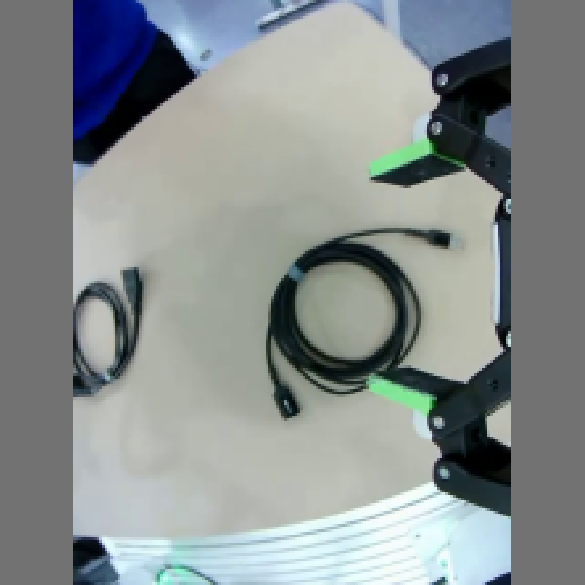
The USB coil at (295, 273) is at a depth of 33.0 centimetres.
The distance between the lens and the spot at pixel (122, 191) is 42.8 centimetres.
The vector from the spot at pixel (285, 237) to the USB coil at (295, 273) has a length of 4.6 centimetres.
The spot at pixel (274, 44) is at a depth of 37.6 centimetres.
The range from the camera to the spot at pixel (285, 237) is 35.1 centimetres.
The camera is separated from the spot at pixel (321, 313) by 33.6 centimetres.
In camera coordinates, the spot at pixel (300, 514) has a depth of 32.8 centimetres.
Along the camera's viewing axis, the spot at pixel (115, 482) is 41.1 centimetres out.
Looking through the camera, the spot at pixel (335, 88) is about 34.7 centimetres away.
